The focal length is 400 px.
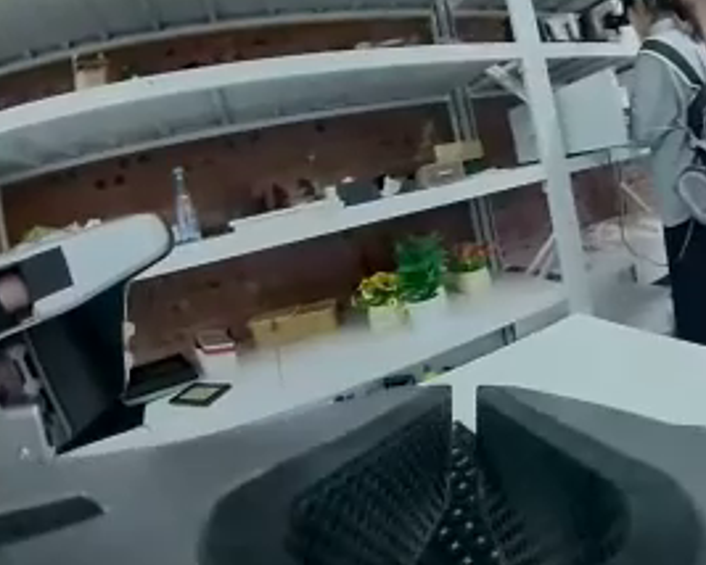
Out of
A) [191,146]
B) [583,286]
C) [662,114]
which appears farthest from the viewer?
[191,146]

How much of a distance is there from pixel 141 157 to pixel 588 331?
1.607 metres

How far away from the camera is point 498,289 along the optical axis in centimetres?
144.1

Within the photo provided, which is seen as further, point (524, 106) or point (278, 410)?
point (524, 106)

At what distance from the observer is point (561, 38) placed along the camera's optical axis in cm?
136.4

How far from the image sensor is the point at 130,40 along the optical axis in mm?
1376

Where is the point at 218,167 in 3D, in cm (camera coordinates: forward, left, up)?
(157.1, 54.3, 43.0)

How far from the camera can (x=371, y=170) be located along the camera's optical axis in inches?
67.16

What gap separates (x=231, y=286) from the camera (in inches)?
65.72

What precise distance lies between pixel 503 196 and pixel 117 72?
5.968 feet

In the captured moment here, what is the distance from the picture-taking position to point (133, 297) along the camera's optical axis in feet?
5.231

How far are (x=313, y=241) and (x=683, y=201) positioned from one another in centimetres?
138.0

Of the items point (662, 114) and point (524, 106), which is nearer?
point (662, 114)

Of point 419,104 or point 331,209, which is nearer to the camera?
point 331,209

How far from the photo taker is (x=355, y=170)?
5.547ft

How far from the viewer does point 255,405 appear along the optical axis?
108.7 centimetres

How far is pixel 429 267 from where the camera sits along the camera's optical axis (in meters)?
1.182

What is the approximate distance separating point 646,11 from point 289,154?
1427 millimetres

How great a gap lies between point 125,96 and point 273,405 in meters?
0.837

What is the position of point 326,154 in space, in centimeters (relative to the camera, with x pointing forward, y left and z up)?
(165.0, 12.4, 52.5)

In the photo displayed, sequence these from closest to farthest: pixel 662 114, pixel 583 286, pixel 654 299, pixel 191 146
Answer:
pixel 662 114 → pixel 583 286 → pixel 191 146 → pixel 654 299

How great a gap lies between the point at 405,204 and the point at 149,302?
1.118 meters

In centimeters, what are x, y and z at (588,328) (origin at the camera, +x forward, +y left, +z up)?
(61.2, -38.8, -9.4)
